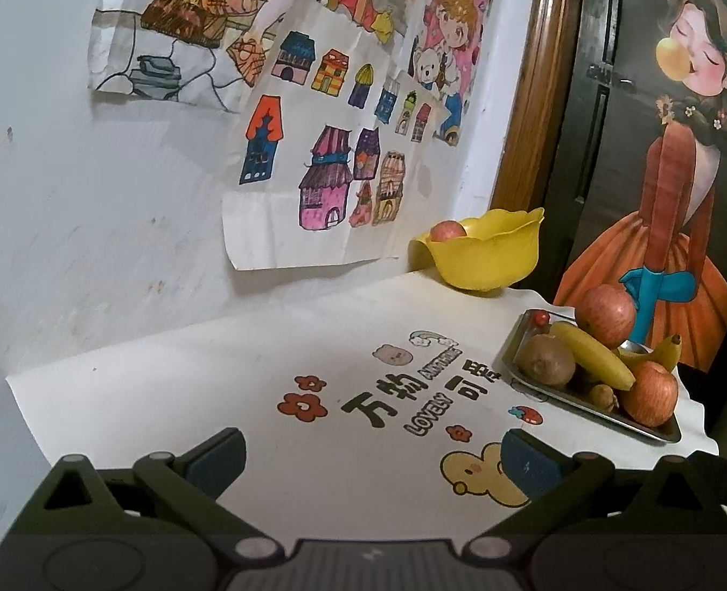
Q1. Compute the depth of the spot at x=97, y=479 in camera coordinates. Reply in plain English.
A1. The estimated depth of the spot at x=97, y=479 from the camera is 0.069 metres.

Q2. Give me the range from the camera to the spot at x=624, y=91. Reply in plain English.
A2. The depth of the spot at x=624, y=91 is 0.774 metres.

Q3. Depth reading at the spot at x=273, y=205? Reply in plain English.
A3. Relative to the camera, the spot at x=273, y=205 sits at a depth of 0.362 metres.

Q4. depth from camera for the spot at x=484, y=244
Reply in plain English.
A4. The spot at x=484, y=244 lies at roughly 0.550 metres from the camera.

